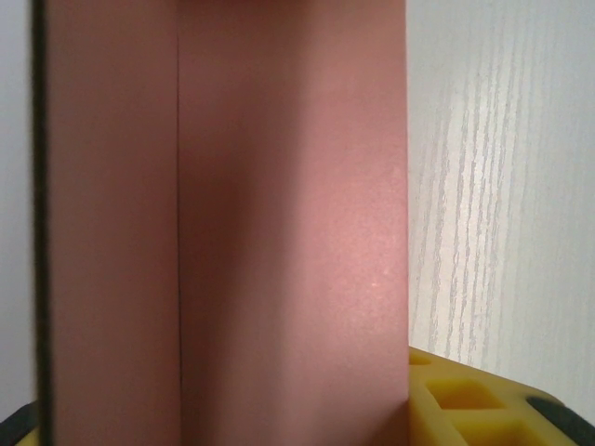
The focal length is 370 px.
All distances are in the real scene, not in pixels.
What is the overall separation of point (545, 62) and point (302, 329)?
175 millimetres

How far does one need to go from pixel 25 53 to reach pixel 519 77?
0.23 meters

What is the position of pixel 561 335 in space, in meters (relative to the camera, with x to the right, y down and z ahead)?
(0.120, 0.051, 0.163)

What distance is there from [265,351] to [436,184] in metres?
0.13

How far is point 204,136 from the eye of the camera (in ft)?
0.21

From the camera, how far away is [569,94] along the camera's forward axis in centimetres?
16.3

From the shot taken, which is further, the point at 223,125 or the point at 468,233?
the point at 468,233

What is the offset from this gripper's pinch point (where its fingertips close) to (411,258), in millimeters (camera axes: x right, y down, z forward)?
(51, -19, 70)

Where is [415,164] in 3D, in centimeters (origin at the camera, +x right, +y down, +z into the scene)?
(5.4, -2.6, 16.4)

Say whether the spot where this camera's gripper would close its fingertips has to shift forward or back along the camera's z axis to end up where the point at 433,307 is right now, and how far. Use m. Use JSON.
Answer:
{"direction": "forward", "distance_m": 0.070}

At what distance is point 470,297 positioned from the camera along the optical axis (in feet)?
0.54

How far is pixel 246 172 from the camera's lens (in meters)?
0.06

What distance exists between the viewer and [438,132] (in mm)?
164

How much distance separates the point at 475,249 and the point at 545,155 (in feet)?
0.17

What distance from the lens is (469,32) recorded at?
163 millimetres

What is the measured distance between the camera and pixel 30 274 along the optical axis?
0.17m

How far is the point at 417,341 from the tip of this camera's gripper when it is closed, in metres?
0.09

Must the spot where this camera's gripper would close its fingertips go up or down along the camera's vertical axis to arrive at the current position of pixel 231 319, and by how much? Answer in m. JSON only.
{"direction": "up", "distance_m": 0.018}

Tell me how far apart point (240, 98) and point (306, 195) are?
0.80 inches

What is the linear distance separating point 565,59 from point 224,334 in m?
0.19

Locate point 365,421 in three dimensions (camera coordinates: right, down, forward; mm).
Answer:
(13, 35, 64)

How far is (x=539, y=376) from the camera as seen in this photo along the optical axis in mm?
163

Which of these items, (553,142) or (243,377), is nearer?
(243,377)

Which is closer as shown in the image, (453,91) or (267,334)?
(267,334)

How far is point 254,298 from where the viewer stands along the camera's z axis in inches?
2.46
